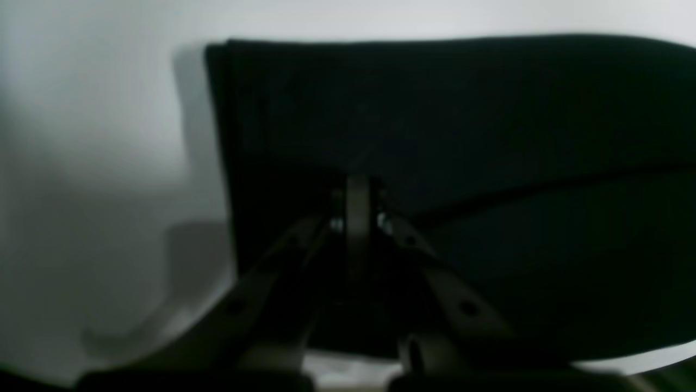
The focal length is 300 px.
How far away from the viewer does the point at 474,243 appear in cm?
15.2

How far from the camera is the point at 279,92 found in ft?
0.442

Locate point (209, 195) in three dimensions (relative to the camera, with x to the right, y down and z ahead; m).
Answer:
(-0.071, -0.002, 0.145)

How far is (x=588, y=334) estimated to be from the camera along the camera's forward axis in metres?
0.163

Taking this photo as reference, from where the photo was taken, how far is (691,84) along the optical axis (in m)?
0.138

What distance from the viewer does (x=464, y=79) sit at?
0.135 m

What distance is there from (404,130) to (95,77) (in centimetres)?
14.7

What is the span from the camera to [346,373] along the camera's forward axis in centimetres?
15.9

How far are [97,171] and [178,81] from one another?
6.2 centimetres

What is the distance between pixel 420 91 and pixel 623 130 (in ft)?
0.335

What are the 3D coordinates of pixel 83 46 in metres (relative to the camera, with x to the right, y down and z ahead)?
(-0.126, -0.071, 0.135)

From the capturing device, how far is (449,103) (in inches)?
5.42

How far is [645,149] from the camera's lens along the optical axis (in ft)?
0.472

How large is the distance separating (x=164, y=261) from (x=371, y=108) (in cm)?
13.0

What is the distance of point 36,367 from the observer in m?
0.165

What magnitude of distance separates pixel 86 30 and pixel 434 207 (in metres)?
0.183

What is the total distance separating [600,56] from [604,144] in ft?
0.136

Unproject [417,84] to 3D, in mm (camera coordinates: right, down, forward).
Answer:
(29, -53, 136)
